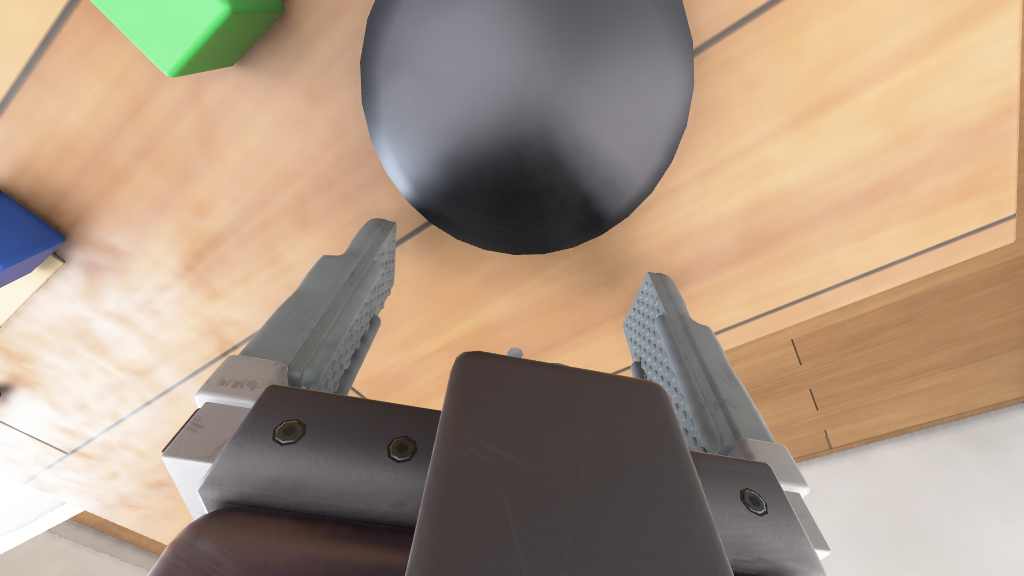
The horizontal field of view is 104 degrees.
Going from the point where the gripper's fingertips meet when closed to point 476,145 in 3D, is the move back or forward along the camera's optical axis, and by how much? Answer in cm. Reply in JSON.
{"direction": "back", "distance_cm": 4.5}

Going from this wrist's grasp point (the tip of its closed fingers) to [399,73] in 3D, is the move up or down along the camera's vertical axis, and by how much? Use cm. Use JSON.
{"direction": "up", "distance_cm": 5.1}

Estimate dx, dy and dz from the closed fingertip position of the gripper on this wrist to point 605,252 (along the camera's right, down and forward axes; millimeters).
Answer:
(38, -11, 13)

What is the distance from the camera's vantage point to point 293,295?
104 mm

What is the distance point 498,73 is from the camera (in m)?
0.102

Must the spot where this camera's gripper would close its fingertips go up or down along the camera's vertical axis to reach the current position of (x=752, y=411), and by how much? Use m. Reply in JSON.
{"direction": "down", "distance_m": 0.036}

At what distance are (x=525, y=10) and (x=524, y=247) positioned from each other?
64 millimetres

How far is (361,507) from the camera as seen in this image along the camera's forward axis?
0.187 ft

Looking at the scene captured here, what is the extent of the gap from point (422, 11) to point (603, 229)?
7.7cm

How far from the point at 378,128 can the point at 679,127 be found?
8.3 cm

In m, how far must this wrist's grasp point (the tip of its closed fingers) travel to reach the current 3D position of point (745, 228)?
0.094

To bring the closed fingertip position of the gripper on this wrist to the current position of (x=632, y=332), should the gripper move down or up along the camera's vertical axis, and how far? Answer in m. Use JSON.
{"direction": "down", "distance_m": 0.021}

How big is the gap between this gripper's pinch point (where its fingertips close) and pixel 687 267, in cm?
7.5

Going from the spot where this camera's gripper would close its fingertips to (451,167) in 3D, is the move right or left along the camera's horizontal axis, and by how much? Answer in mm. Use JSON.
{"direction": "left", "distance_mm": 20}

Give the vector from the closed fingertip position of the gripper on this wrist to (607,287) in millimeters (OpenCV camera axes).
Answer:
(41, 4, 24)

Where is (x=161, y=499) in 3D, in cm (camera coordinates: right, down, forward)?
(-27.0, 16.3, 31.0)

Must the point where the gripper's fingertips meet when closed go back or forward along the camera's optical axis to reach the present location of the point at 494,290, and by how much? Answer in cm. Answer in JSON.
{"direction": "forward", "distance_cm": 2.7}

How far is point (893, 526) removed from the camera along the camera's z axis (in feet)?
4.295

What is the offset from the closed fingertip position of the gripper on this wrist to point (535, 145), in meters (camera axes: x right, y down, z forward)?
(0.004, -0.035, -0.046)

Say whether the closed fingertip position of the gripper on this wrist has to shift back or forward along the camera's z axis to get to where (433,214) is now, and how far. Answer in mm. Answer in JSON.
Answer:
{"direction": "back", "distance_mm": 31}
